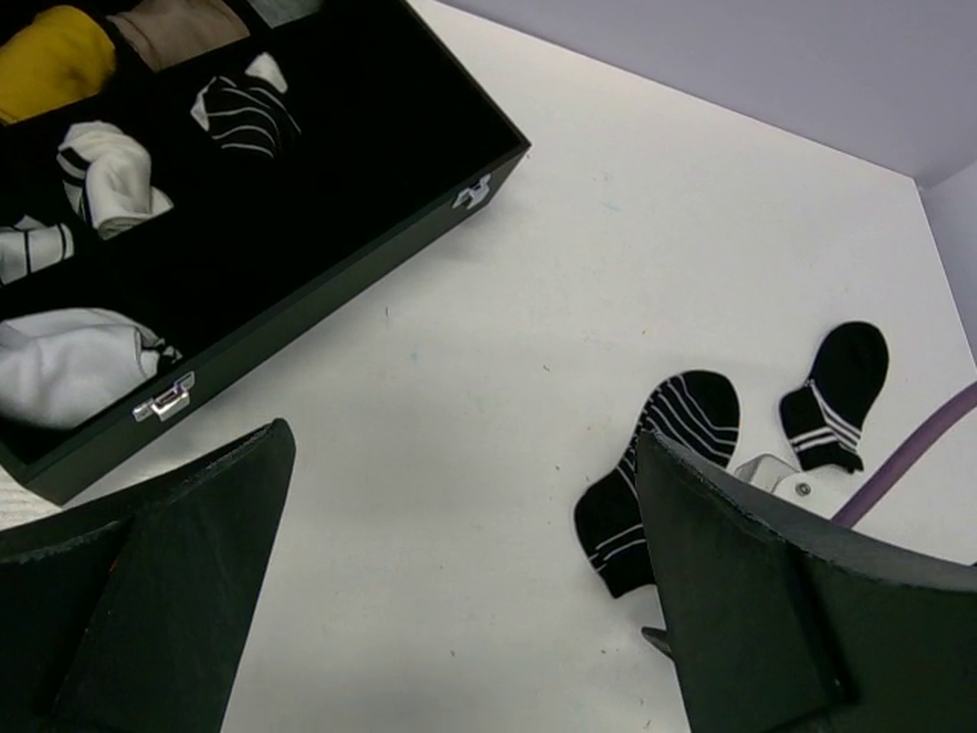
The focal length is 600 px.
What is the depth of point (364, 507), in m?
0.37
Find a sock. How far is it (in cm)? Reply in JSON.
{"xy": [822, 416], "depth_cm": 55.8}
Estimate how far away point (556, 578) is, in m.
0.41
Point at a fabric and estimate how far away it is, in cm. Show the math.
Pixel: (107, 167)
Edge pixels: (67, 193), (148, 155)
Apparent span = sqrt((148 - 67)^2 + (193 - 155)^2) = 89 px
Physical span: about 4.8 cm
Depth = focal length * physical span / apparent span = 600 * 4.8 / 89 = 32.4 cm
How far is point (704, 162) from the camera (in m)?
0.62
